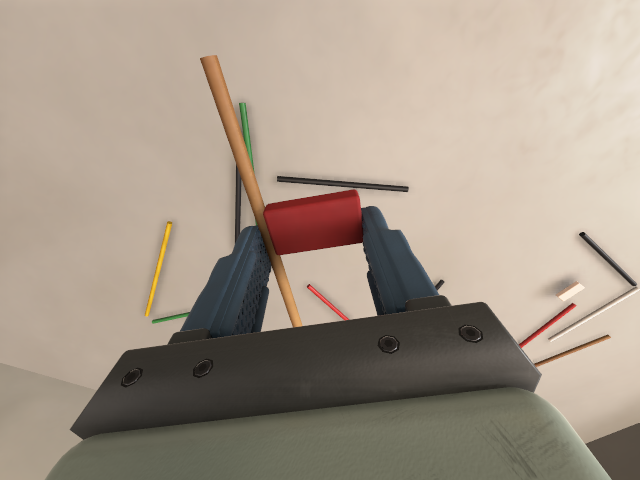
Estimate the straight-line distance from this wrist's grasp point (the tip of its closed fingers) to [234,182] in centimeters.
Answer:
22.7

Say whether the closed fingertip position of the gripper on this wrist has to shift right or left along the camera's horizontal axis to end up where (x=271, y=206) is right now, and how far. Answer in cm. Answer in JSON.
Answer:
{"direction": "left", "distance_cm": 2.1}

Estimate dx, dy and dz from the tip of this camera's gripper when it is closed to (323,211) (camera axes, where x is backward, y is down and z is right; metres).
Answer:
(0.021, -0.013, 0.006)

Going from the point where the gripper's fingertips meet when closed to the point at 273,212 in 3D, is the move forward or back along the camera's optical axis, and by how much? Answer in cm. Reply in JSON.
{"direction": "back", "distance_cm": 2.0}

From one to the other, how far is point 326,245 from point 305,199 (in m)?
0.027

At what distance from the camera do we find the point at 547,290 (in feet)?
1.469

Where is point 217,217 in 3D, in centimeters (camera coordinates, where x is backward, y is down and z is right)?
(-36.6, -3.1, -14.2)

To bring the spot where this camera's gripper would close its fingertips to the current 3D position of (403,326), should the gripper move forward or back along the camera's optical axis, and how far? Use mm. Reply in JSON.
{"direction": "back", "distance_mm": 92}

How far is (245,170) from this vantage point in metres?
0.126

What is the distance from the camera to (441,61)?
27.7cm

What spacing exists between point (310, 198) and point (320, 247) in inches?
1.07

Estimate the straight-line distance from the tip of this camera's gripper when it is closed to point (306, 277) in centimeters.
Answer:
27.7

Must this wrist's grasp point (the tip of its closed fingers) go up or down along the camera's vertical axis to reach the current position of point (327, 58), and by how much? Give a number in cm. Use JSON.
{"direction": "up", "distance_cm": 18.7}

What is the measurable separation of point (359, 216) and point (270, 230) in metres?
0.047

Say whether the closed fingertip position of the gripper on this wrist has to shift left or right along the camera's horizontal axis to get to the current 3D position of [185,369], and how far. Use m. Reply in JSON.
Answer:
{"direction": "left", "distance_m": 0.028}

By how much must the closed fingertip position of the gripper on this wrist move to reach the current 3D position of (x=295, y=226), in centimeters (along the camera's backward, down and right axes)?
(1.6, -0.6, -0.9)

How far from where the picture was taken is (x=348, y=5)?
0.253 metres

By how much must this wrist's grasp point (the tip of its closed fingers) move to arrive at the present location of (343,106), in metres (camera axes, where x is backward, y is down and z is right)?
(-0.144, -0.149, 0.030)

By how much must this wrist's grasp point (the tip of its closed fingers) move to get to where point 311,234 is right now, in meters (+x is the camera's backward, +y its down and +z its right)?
(0.014, -0.001, -0.001)

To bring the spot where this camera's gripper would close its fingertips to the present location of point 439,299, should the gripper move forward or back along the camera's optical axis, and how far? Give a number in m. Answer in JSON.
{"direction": "back", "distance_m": 0.076}
